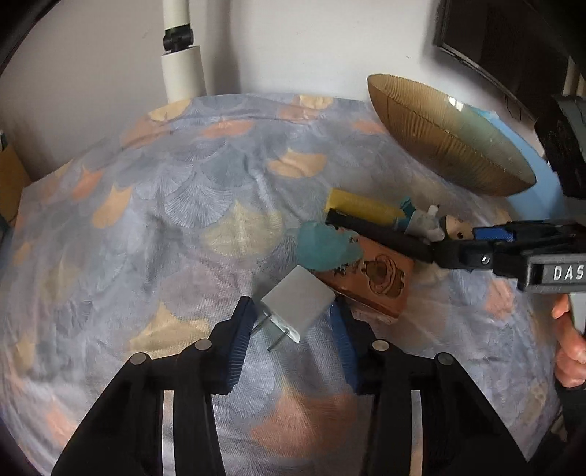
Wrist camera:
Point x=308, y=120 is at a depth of 25.0 centimeters.
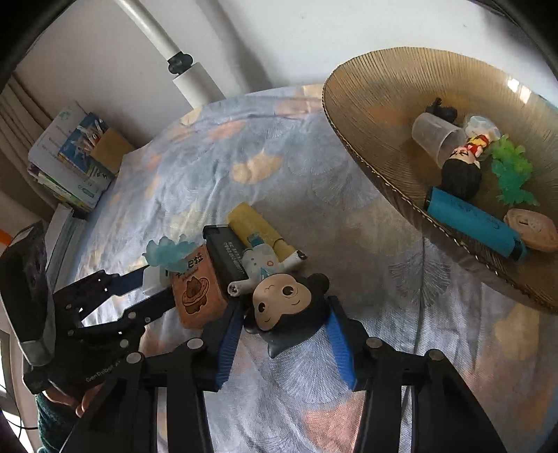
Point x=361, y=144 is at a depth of 12.0 centimeters.
